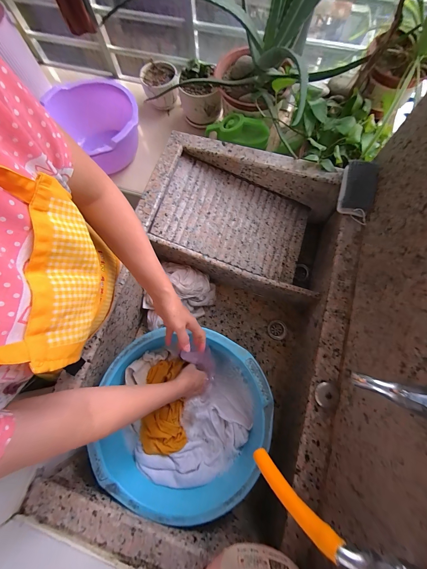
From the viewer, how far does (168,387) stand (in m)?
0.48

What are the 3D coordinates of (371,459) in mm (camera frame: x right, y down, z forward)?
(222, 246, 329)

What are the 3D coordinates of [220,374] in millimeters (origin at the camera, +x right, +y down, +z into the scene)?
(19, 228, 595)

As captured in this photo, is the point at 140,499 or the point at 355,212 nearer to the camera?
the point at 140,499

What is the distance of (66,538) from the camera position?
40.5 centimetres

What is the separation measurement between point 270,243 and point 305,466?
0.51 m

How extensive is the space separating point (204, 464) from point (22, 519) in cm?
34.0

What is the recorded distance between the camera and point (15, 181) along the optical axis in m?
0.19

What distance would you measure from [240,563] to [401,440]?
1.025ft

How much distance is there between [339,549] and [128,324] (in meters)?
0.57

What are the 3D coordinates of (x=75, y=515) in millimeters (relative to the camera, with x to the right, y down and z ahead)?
(-247, 415, 420)

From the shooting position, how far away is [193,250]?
61.1 centimetres

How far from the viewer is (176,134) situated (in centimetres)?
63.7

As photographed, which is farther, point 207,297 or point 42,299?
point 207,297

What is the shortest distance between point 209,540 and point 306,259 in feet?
2.40

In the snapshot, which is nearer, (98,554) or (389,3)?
(98,554)

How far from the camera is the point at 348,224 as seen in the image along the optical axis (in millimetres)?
559

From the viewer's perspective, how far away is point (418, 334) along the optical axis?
0.31 meters

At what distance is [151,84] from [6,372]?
3.619 feet

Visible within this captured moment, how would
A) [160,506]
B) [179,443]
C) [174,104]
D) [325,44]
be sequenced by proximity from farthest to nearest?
[174,104], [325,44], [179,443], [160,506]

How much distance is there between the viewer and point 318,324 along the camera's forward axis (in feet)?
1.92

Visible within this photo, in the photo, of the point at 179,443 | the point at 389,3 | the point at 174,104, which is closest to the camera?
the point at 179,443

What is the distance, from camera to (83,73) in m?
1.04
